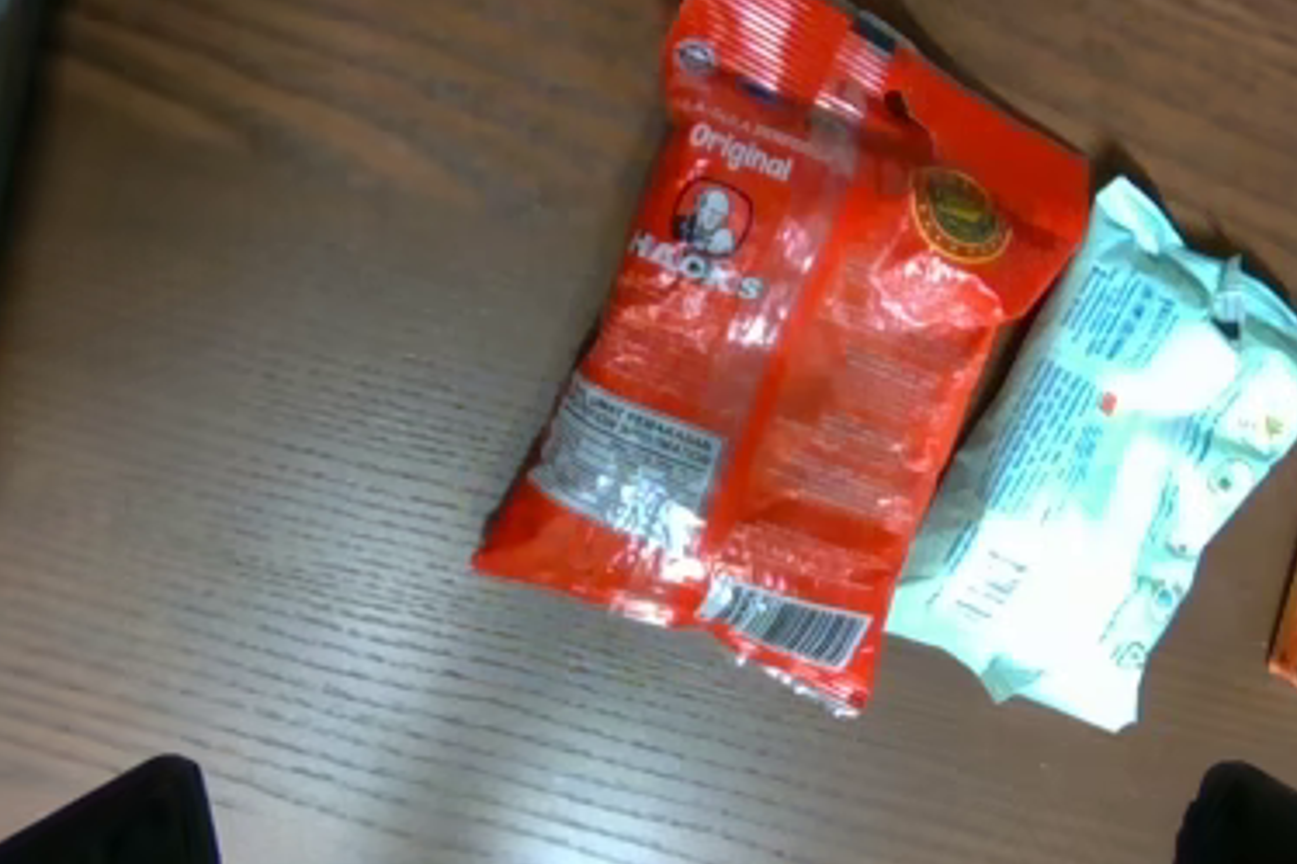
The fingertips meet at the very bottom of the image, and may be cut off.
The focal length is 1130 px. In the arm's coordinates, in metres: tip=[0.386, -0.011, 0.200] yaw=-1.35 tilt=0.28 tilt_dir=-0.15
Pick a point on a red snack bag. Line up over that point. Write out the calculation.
Red snack bag: at (861, 220)
Going straight down, the gripper lands at: (605, 422)
Offset right in the picture: about 0.059 m
Offset up in the picture: about 0.047 m
Picture right, in the arm's axes = (cos(yaw), sin(yaw)) = (cos(-1.35), sin(-1.35)) = (0.219, -0.976)
Picture up, in the arm's axes = (-sin(yaw), cos(yaw)) = (0.976, 0.219)
Move = offset right * picture right + offset up * picture up = 0.059 * (0.219, -0.976) + 0.047 * (0.976, 0.219) = (0.059, -0.047) m
Target = tip + move = (0.386, -0.011) + (0.059, -0.047) = (0.445, -0.058) m
Length of the move = sqrt(0.059^2 + (-0.047)^2) = 0.075 m
Already lined up (within 0.02 m)? 0.075 >= 0.02, so no
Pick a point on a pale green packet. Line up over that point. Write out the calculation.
Pale green packet: at (1160, 400)
Going straight down, the gripper lands at: (605, 422)
Offset right in the picture: about 0.140 m
Offset up in the picture: about 0.003 m
Picture right, in the arm's axes = (cos(yaw), sin(yaw)) = (cos(-1.35), sin(-1.35)) = (0.219, -0.976)
Picture up, in the arm's axes = (-sin(yaw), cos(yaw)) = (0.976, 0.219)
Move = offset right * picture right + offset up * picture up = 0.140 * (0.219, -0.976) + 0.003 * (0.976, 0.219) = (0.034, -0.136) m
Target = tip + move = (0.386, -0.011) + (0.034, -0.136) = (0.420, -0.147) m
Length of the move = sqrt(0.034^2 + (-0.136)^2) = 0.140 m
Already lined up (within 0.02 m)? 0.140 >= 0.02, so no
